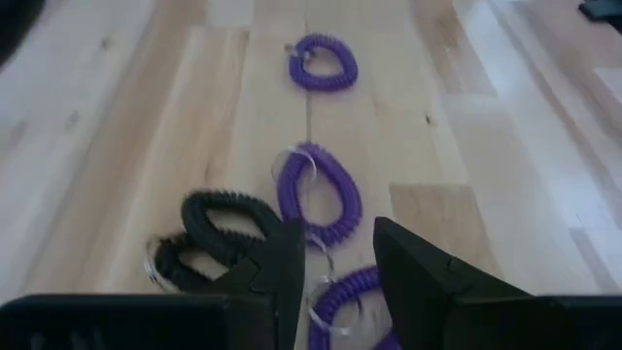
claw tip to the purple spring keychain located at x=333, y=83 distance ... 124 mm
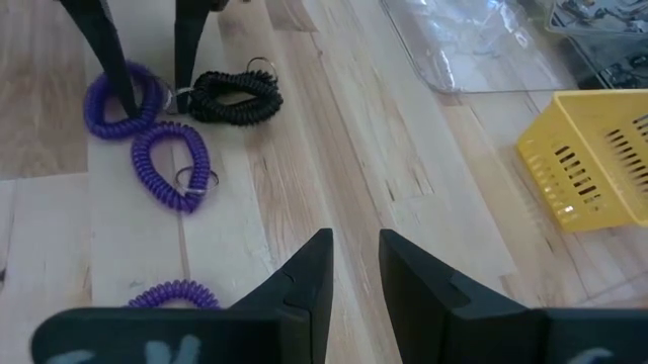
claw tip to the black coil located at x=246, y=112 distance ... 137 mm
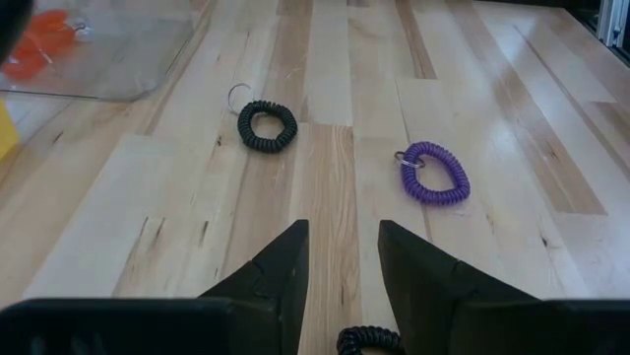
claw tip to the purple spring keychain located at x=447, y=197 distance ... 127 mm
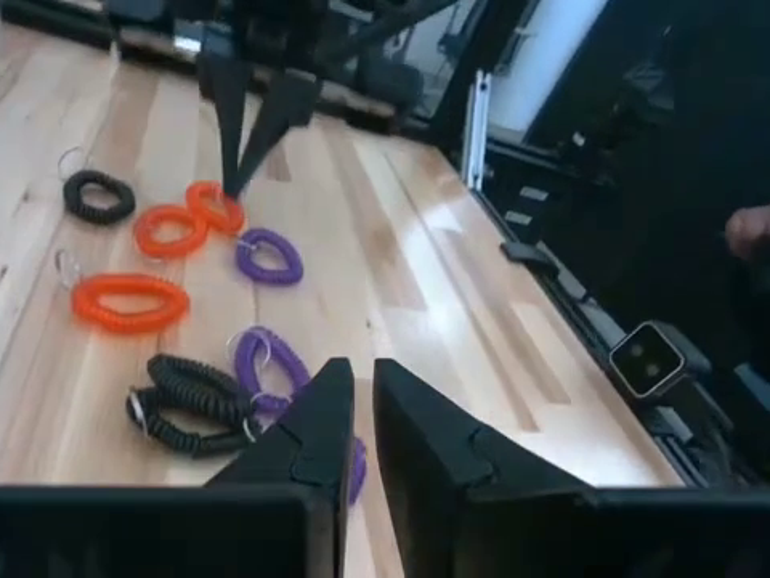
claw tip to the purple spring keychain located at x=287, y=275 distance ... 239 mm
